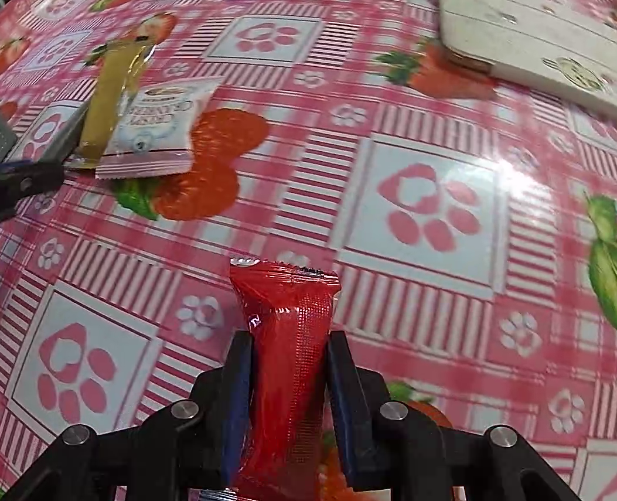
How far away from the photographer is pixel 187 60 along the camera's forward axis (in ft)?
0.73

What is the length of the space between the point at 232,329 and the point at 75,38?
0.37m

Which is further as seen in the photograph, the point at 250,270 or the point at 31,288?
the point at 31,288

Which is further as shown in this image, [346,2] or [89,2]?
[89,2]

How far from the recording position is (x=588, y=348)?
0.12m

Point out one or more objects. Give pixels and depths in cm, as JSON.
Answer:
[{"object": "red snack packet", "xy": [287, 364], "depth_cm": 10.2}, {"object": "flat white board", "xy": [539, 36], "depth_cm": 20.9}]

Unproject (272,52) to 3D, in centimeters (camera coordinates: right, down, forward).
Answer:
(-2.3, -13.3, 21.7)

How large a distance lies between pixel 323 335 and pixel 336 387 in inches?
0.92

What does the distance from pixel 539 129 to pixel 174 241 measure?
20.9 cm

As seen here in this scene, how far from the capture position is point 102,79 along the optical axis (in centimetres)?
17.9

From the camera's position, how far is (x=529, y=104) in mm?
185

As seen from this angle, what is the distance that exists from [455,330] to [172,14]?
0.34 meters

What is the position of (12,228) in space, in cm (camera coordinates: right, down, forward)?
(-18.0, -1.3, 16.6)

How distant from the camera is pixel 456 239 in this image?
0.477 ft

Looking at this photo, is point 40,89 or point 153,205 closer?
point 153,205

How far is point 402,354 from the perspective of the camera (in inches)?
4.97

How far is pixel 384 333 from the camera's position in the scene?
0.427 feet

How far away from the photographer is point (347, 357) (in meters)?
0.10
